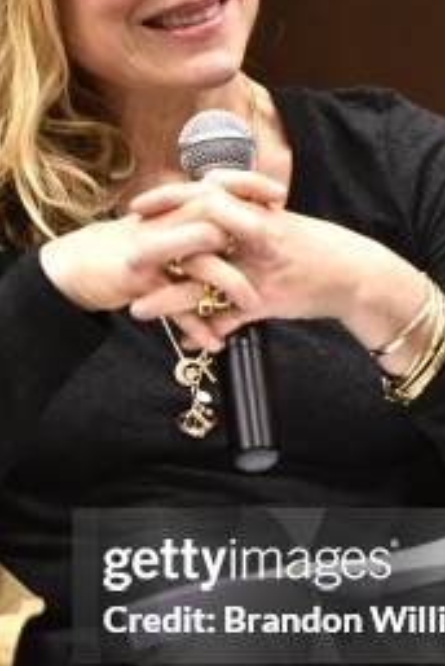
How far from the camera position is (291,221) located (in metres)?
4.41

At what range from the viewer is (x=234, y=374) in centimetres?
411

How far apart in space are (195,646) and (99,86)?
1.14 m

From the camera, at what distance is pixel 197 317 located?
14.2 feet

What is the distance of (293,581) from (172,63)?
0.71 meters

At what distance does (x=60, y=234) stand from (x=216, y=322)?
71cm

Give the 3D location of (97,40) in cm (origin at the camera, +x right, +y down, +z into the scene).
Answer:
(-13, -29, 499)

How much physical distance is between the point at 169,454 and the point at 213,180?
0.50 m

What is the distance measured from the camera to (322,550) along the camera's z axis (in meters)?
4.70

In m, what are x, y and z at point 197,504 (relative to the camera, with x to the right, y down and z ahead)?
(-0.02, 0.16, 4.82)

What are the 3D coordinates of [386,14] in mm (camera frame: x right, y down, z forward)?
(224, -434, 6809)

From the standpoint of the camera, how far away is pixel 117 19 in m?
4.94

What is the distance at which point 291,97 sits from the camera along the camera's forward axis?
17.1ft

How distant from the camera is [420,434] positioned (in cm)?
486

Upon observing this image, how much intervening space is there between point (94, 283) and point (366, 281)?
24 centimetres

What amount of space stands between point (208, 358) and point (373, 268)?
1.64 ft

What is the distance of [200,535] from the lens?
4758mm

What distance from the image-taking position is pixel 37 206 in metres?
4.94
